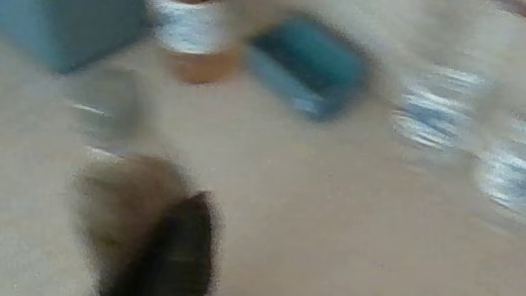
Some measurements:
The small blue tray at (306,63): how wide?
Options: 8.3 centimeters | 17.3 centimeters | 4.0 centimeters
8.3 centimeters
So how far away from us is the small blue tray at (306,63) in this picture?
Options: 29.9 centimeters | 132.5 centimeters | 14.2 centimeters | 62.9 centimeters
62.9 centimeters
